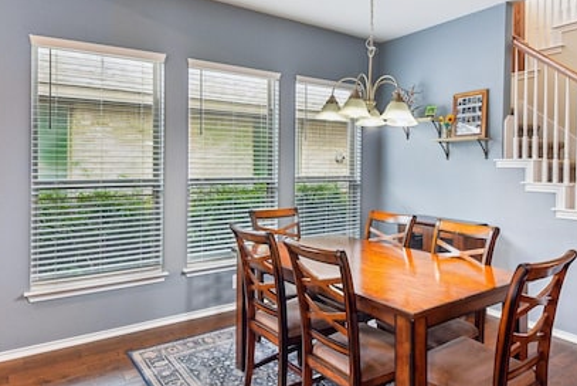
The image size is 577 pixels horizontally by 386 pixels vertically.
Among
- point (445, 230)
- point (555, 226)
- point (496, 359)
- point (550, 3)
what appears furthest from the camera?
point (550, 3)

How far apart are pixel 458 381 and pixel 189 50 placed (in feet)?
10.4

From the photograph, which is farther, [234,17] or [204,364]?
[234,17]

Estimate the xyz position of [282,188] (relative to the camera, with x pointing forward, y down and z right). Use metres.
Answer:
(4.24, -0.06, -0.04)

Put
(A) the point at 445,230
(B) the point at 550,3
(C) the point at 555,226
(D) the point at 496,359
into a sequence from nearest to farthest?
(D) the point at 496,359 → (A) the point at 445,230 → (C) the point at 555,226 → (B) the point at 550,3

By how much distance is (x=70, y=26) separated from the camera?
3.19 m

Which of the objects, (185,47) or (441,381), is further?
(185,47)

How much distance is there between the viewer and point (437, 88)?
4198 millimetres

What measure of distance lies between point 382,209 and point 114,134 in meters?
2.98

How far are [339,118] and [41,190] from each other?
221 cm

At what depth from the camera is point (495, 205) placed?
148 inches

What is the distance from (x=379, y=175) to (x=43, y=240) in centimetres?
335

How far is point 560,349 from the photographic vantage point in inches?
123

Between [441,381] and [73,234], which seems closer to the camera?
[441,381]

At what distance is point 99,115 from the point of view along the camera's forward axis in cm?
335

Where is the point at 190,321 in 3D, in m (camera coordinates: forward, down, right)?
(3.81, 1.07, -0.82)

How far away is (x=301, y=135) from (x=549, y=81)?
100 inches

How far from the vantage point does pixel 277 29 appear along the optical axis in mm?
4100

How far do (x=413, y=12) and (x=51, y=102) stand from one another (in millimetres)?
3132

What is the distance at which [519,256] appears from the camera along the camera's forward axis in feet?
11.9

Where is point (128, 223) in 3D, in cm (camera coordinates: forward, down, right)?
(354, 23, -126)

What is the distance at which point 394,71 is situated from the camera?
4.72 metres

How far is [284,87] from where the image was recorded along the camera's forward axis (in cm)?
417
